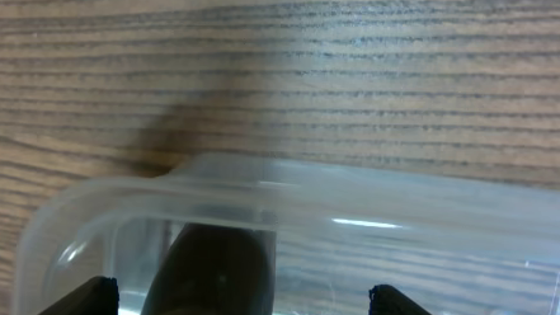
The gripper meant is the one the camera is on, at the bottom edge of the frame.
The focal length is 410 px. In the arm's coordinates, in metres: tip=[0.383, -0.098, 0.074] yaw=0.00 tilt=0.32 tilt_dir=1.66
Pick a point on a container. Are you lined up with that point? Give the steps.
Container: pixel (517, 259)
Going straight down, the gripper lands at: (244, 210)
Error right in the picture: about 0.116 m
Error up in the picture: about -0.020 m
Picture right, in the arm's axes = (cos(yaw), sin(yaw)) = (cos(0.00), sin(0.00)) = (1.000, 0.000)
Picture up, in the arm's axes = (-sin(yaw), cos(yaw)) = (0.000, 1.000)
Move = error right * picture right + error up * picture up = 0.116 * (1.000, 0.000) + (-0.020) * (0.000, 1.000) = (0.116, -0.020) m
Goal = tip + move = (0.383, -0.098) + (0.116, -0.020) = (0.499, -0.118) m
Length of the move = sqrt(0.116^2 + (-0.020)^2) = 0.118 m
Lined up (within 0.02 m)? 0.118 >= 0.02, so no
